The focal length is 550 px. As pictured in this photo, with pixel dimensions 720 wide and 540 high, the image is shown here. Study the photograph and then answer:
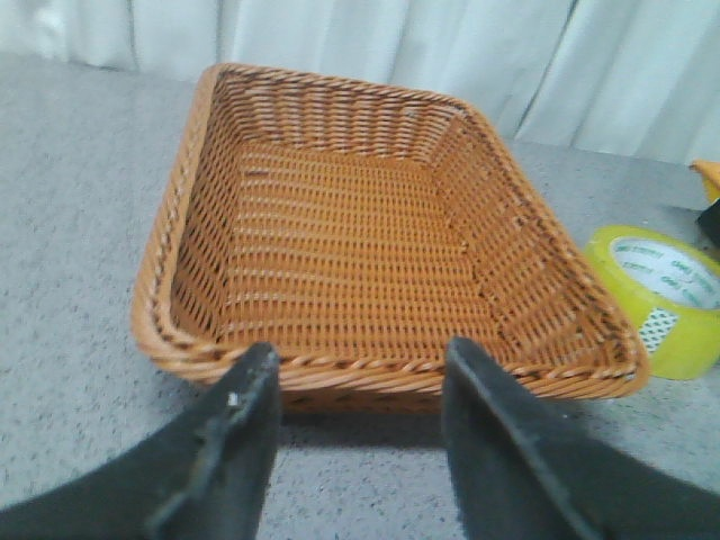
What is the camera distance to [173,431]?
0.076 meters

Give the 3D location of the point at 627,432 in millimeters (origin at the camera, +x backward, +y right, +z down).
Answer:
(-327, 155, 108)

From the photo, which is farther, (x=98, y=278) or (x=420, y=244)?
(x=420, y=244)

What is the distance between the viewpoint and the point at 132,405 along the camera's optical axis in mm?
268

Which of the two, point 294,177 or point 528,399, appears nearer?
point 528,399

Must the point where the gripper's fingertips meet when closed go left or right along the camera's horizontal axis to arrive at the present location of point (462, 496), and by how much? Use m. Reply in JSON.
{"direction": "right", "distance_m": 0.019}

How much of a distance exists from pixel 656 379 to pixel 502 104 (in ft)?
1.190

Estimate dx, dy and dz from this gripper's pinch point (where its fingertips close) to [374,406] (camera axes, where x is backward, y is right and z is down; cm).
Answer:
(-16.0, 0.7, 4.6)

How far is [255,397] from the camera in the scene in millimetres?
89

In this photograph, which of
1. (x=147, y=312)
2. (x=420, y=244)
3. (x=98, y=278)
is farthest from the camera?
(x=420, y=244)

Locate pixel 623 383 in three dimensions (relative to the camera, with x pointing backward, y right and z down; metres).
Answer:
(-0.260, 0.122, 0.063)

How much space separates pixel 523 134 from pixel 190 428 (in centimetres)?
64.7

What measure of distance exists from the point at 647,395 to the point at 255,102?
0.370 m

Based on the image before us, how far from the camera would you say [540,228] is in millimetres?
368

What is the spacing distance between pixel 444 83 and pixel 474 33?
0.061 meters

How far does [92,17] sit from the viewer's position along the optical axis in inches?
21.23

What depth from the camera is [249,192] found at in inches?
16.57

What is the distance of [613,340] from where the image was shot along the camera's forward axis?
287 mm

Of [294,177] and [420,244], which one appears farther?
[294,177]

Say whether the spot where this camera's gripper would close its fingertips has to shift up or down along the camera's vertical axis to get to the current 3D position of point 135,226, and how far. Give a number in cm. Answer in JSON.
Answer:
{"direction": "up", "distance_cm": 4.7}

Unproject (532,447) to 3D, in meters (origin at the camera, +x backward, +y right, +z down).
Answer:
(-0.072, 0.022, 0.026)

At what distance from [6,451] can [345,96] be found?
1.190 ft

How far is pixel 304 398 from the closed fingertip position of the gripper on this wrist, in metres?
0.151

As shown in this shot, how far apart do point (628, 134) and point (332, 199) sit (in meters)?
0.451

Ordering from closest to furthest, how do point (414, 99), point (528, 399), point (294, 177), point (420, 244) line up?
point (528, 399), point (420, 244), point (294, 177), point (414, 99)

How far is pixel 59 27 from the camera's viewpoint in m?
0.545

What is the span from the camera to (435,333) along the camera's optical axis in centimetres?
33.8
